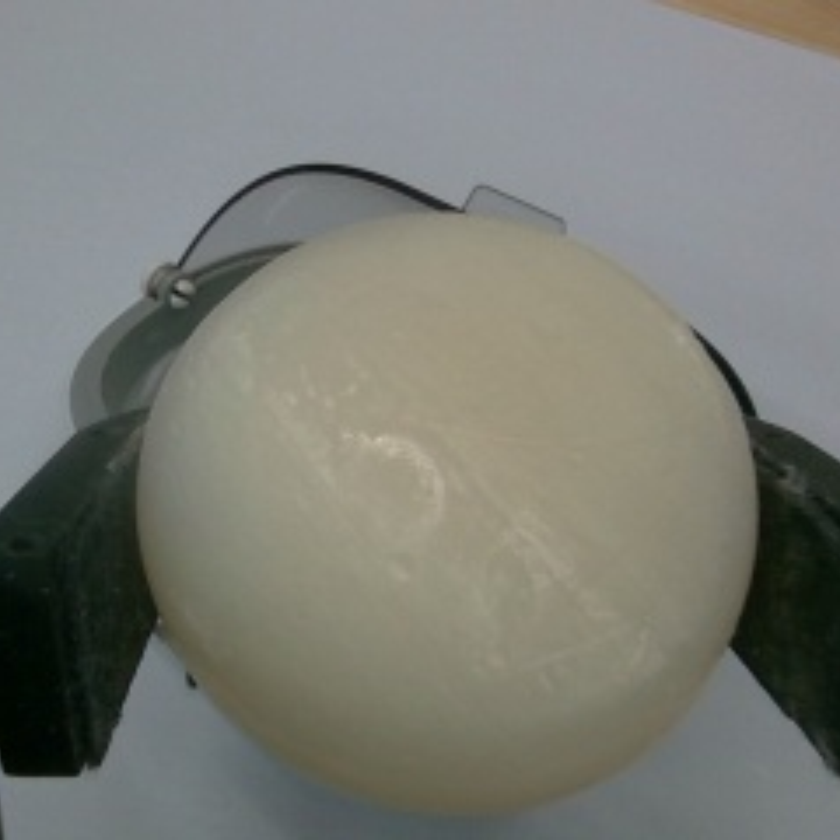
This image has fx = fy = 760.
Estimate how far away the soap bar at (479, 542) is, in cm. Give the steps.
Actual span ≈ 6.1 cm
Edge pixels: (232, 295), (668, 731)
Span in the image = √((668 − 232)² + (731 − 295)²) = 617 px
Distance from the camera = focal length × actual span / span in the image = 760 × 6.1 / 617 = 7.5 cm
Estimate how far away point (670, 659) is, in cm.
6.8
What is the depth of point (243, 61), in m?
0.286
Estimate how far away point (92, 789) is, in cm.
16.1
